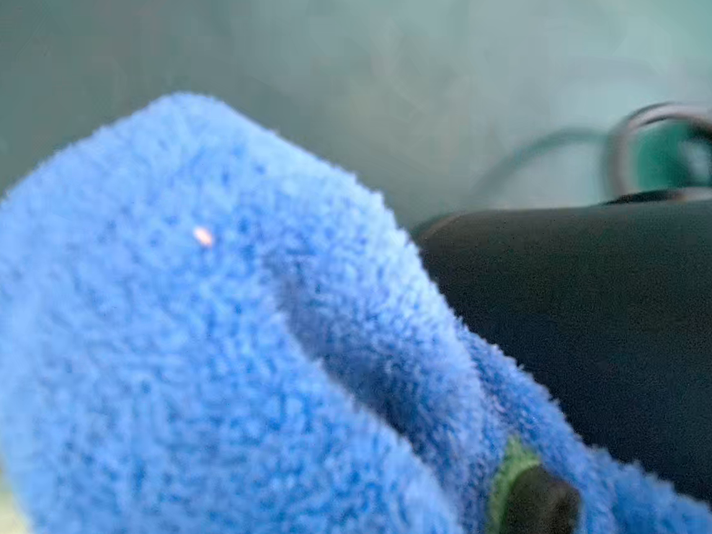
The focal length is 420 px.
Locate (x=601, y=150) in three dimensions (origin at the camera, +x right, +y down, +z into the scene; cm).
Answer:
(11.7, -5.2, 18.5)

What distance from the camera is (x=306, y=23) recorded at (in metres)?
0.133

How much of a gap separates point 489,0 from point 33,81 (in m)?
0.146

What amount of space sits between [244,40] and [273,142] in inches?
2.98

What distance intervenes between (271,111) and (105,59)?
0.042 metres

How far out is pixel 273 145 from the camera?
6.8cm

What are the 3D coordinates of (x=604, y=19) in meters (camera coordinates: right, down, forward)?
(0.114, -0.106, 0.180)

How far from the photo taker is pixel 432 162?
0.152m

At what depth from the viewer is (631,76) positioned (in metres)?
0.189

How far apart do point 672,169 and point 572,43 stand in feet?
0.306

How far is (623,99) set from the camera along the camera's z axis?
0.189 m

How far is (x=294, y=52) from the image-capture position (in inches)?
5.20

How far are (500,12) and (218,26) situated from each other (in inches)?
4.15

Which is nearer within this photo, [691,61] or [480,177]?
[480,177]

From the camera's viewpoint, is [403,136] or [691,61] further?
[691,61]

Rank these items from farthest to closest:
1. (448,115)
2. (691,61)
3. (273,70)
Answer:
(691,61) → (448,115) → (273,70)

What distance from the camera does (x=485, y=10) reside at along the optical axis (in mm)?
157

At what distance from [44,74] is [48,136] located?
1.4cm

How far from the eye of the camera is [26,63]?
10.9 centimetres

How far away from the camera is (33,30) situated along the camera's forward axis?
0.110 m

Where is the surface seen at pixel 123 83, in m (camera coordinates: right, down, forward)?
(-0.059, -0.044, 0.117)

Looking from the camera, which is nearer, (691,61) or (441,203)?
(441,203)

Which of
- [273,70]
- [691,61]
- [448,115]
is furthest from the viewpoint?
[691,61]
